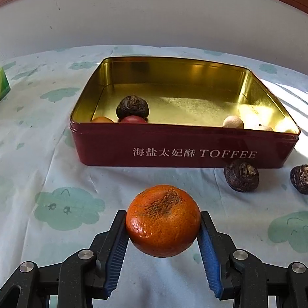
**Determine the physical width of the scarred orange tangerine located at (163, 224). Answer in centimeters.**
Looks like 4.0 cm.

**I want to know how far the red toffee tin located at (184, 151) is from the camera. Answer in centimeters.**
Its depth is about 18.3 cm.

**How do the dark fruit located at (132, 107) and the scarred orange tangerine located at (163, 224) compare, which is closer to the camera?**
The scarred orange tangerine is in front.

